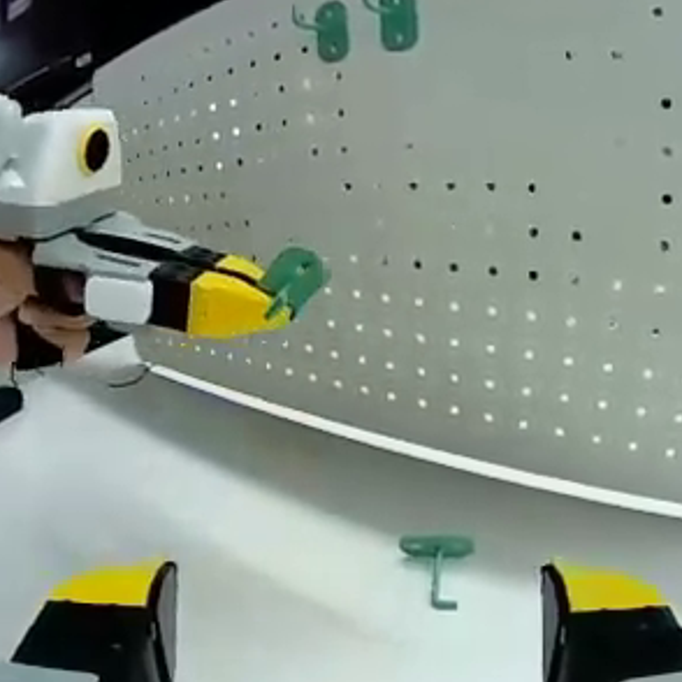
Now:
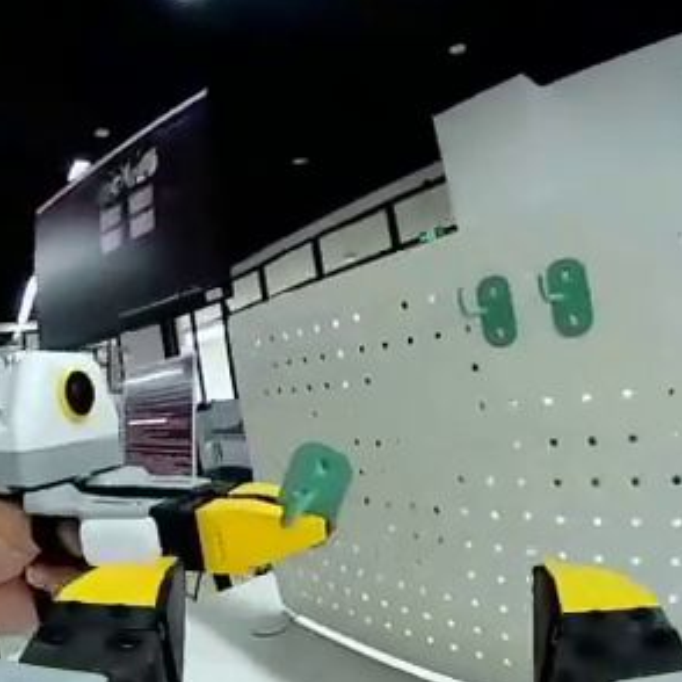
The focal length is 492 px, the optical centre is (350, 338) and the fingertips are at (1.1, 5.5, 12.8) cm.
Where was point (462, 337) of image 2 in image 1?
[299, 58]
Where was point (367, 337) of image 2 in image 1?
[215, 65]
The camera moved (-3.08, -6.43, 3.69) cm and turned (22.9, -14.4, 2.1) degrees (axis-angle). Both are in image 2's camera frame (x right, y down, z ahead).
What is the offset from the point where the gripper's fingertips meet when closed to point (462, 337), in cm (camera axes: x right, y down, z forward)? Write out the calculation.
Same point in image 1: (299, 58)
Lens distortion: too large to triangulate
Depth ~ 32.5 cm
Right of the camera = (x - centre x) * depth / focal length = (462 - 350) * 32.5 / 492 = 7.4 cm
Down from the camera = (y - centre y) * depth / focal length = (337 - 338) * 32.5 / 492 = -0.1 cm
From the fingertips = (right, down, depth) - fingertips = (7.4, -0.1, 32.5) - (1.1, 5.5, 12.8) = (6.3, -5.6, 19.7) cm
Between the fingers? no
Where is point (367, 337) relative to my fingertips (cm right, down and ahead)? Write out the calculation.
Same point in image 1: (215, 65)
Lens distortion: too large to triangulate
Depth ~ 39.1 cm
Right of the camera = (x - centre x) * depth / focal length = (367 - 350) * 39.1 / 492 = 1.4 cm
Down from the camera = (y - centre y) * depth / focal length = (337 - 338) * 39.1 / 492 = -0.1 cm
From the fingertips = (right, down, depth) - fingertips = (1.4, -0.1, 39.1) - (1.1, 5.5, 12.8) = (0.3, -5.6, 26.3) cm
Between the fingers? no
